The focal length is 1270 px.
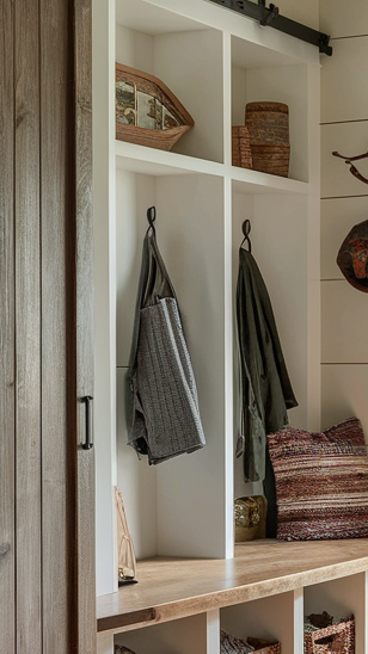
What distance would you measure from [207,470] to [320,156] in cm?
149

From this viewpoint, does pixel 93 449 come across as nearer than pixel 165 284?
Yes

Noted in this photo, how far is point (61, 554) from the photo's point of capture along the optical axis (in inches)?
128

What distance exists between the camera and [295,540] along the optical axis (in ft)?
15.5

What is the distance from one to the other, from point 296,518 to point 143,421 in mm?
937

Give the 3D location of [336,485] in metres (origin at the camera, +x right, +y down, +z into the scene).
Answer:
(0.58, 0.60, 4.78)

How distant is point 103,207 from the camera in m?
3.66

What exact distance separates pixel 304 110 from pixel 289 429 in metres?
1.26

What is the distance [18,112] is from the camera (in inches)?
126

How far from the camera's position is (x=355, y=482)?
15.8 feet

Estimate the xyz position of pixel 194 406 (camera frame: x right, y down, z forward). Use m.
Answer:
(0.03, 0.26, 4.05)

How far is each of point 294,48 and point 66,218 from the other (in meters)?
1.88

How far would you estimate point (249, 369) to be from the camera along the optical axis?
15.5ft

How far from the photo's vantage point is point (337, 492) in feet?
15.7

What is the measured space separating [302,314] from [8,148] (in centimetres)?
209

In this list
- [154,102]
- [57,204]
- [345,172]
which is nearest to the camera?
[57,204]

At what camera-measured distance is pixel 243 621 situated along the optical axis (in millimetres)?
4183

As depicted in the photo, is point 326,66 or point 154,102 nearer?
point 154,102

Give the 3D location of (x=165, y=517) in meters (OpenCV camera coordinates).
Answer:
(-0.06, 0.67, 4.40)

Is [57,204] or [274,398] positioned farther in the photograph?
[274,398]

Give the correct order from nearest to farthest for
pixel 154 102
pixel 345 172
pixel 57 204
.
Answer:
pixel 57 204 → pixel 154 102 → pixel 345 172

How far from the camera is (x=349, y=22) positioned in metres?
5.05

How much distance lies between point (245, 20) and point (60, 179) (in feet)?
4.98
